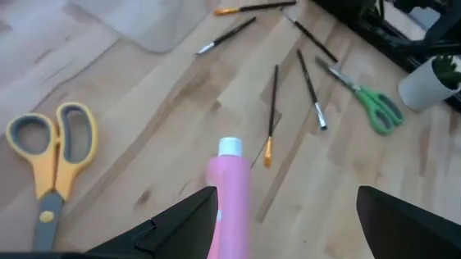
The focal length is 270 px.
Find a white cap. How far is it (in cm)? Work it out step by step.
Position in the image: (230, 143)
Edges: (219, 146), (242, 146)
Apparent size = 242 − 219 = 23 px
Actual size ≈ 2.5 cm
Distance = focal length × actual size / apparent size = 270 × 2.5 / 23 = 29.3 cm
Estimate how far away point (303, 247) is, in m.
0.320
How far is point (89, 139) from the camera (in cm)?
27.9
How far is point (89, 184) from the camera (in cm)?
26.3
